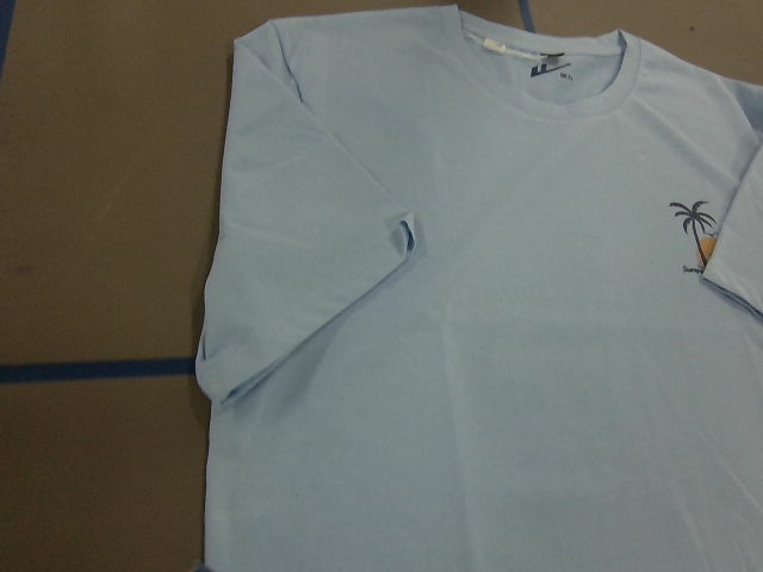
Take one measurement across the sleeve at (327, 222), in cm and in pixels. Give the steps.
Real span ≈ 12.1 cm
Edges: (220, 209), (412, 233)
Span in pixels = √((412 − 220)² + (233 − 209)²) = 193 px
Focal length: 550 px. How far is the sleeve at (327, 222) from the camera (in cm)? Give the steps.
Depth = focal length × real span / span in pixels = 550 × 12.1 / 193 = 34.5 cm
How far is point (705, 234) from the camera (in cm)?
42.1
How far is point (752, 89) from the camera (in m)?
0.503
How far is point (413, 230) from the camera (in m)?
0.358
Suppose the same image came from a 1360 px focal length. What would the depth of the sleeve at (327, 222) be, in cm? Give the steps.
Depth = focal length × real span / span in pixels = 1360 × 12.1 / 193 = 85.3 cm
